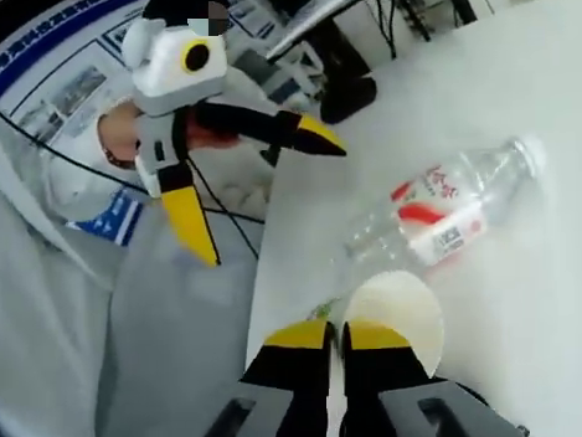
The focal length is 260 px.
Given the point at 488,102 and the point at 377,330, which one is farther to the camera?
the point at 488,102

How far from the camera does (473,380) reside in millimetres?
113

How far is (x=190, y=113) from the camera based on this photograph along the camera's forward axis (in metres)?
0.208

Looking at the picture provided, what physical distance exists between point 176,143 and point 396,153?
0.213m

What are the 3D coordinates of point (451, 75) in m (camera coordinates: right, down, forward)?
(0.192, -0.178, 0.245)

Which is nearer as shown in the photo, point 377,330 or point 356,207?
point 377,330

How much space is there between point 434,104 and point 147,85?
0.287 meters

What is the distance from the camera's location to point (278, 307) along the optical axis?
0.275 metres

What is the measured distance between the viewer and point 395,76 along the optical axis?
1.065 ft

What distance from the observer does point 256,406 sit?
0.054 meters

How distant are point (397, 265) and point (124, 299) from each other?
33.1 cm

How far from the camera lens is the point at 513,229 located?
0.136m

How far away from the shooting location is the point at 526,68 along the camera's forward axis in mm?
161

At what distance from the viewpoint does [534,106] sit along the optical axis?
14.8 centimetres

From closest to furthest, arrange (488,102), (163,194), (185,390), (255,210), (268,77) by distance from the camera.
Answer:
(163,194) < (488,102) < (185,390) < (255,210) < (268,77)

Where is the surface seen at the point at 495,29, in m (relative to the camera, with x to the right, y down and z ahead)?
(0.281, -0.272, 0.213)

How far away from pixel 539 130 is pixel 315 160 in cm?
28.0

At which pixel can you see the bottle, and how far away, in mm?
[447,207], 134 mm
